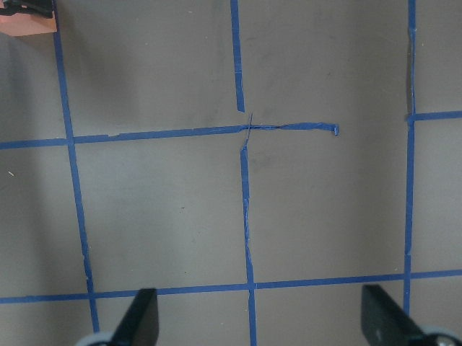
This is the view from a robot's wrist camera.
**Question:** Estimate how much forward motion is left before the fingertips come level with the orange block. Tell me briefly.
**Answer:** Approximately 27.1 centimeters.

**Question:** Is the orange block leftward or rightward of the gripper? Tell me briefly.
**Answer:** That's left.

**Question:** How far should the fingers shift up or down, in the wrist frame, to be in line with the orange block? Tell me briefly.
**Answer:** Just 21.5 centimeters up.

